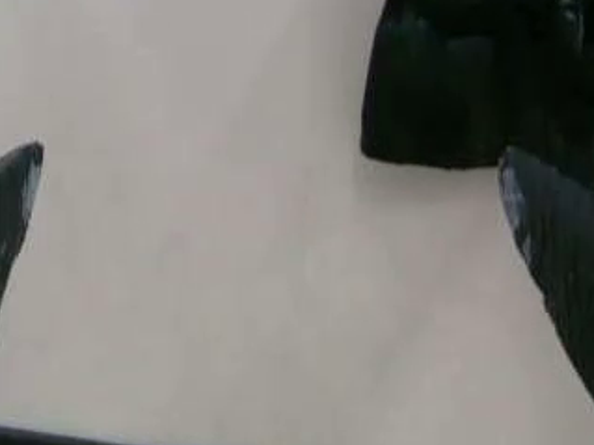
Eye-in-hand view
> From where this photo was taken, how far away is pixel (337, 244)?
58.2 centimetres
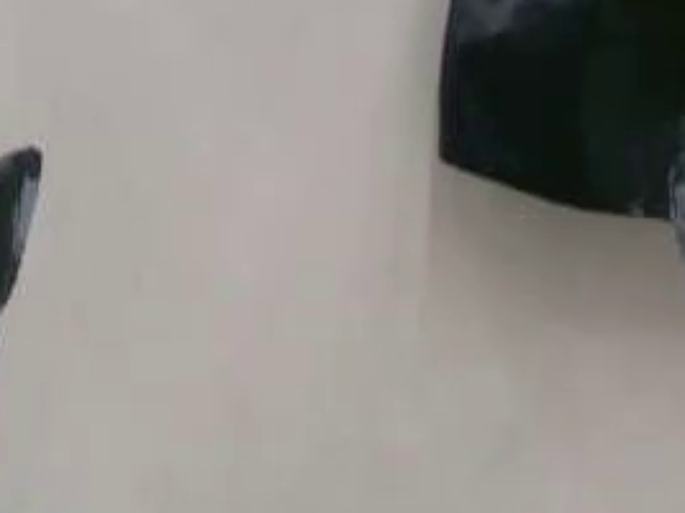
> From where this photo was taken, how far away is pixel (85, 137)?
56.3 centimetres
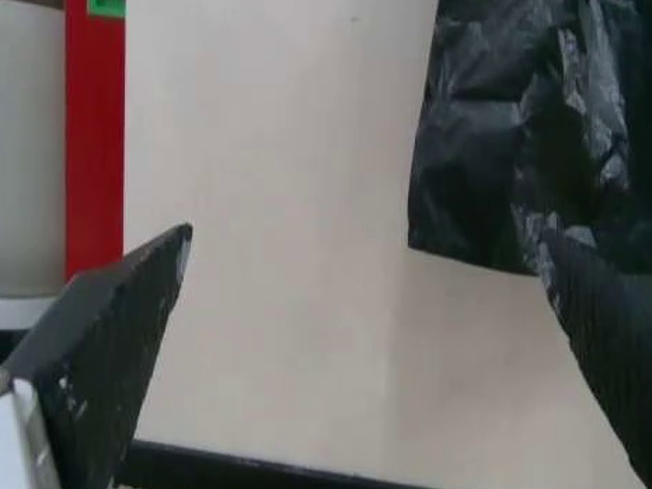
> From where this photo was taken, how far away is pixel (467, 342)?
57.7 centimetres
